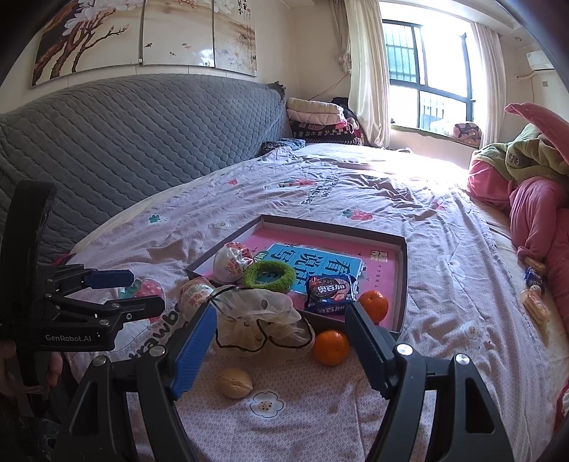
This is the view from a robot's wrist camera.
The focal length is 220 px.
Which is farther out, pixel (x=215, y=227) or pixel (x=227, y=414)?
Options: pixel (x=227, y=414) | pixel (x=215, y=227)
pixel (x=215, y=227)
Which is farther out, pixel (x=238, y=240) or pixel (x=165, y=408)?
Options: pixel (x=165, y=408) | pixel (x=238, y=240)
pixel (x=238, y=240)
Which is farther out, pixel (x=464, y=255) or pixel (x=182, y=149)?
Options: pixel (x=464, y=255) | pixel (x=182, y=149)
pixel (x=182, y=149)
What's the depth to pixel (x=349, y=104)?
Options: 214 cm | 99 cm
214 cm
